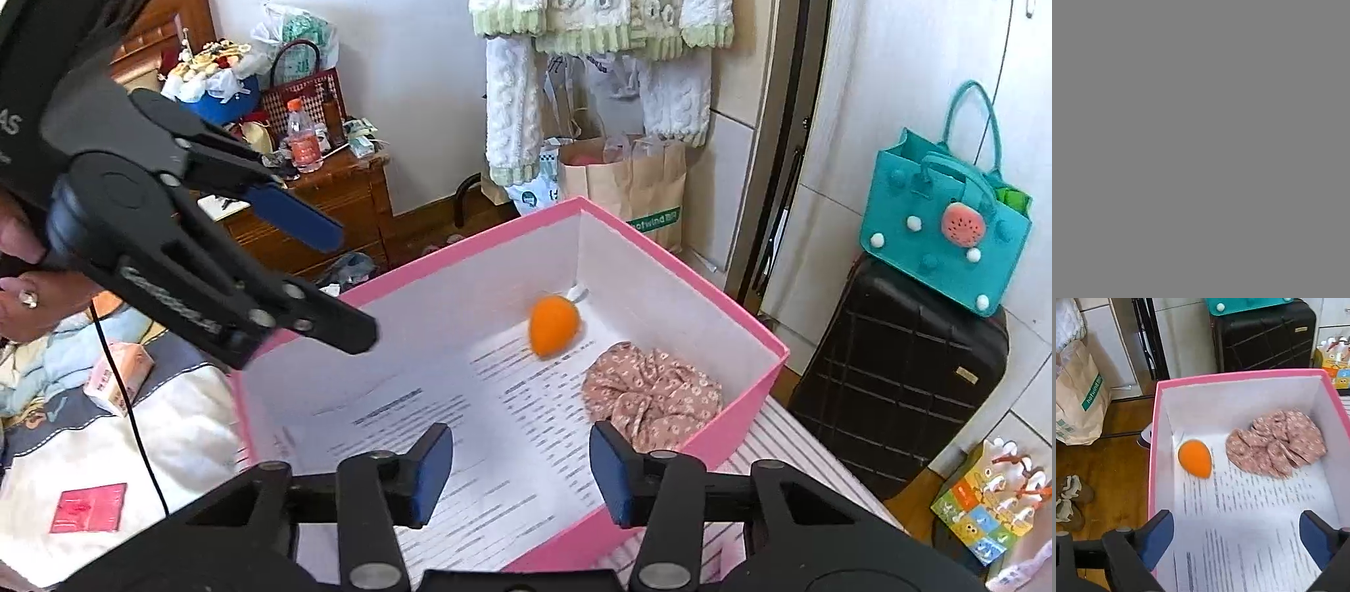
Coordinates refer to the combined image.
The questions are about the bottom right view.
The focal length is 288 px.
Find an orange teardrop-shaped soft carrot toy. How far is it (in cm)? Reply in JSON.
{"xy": [1196, 458], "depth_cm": 34.9}
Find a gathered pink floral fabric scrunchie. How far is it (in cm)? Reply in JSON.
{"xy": [1276, 442], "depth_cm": 35.8}
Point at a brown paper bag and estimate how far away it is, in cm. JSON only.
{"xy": [1078, 400], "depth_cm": 91.8}
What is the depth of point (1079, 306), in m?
0.93
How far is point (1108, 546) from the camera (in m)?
0.08
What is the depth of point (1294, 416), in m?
0.36
